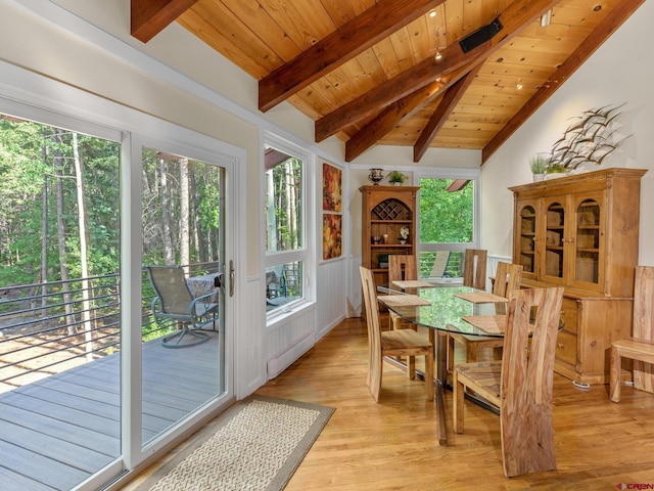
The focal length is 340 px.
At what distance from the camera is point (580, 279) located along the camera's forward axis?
322cm

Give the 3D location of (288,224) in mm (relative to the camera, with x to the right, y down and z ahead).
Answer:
(-415, -227, 3727)

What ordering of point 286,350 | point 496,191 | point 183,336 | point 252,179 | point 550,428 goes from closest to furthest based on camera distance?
point 550,428 → point 183,336 → point 252,179 → point 286,350 → point 496,191

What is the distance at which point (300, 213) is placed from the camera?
13.2ft

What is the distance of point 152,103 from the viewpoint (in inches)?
75.4

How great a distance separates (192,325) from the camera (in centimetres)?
241

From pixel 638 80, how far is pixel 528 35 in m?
1.06

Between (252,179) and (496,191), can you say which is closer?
(252,179)

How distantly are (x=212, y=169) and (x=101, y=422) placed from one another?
66.3 inches

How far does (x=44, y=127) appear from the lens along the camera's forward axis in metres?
1.49

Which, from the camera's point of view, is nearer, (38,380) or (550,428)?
(38,380)

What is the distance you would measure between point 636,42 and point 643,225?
1.68 metres

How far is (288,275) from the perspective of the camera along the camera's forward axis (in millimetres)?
3762

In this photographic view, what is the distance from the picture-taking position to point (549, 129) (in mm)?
4098

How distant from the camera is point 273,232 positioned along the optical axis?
3.39 metres

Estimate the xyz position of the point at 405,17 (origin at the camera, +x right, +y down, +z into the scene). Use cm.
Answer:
(51, -149, 226)

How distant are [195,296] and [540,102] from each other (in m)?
4.49

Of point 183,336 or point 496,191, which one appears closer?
point 183,336

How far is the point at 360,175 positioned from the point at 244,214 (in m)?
2.93

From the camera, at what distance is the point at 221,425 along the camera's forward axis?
235 centimetres

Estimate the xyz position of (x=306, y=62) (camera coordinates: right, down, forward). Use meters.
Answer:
(-0.16, -1.39, 2.63)

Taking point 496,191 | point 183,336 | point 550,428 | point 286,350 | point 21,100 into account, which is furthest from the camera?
point 496,191

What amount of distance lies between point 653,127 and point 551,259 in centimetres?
141
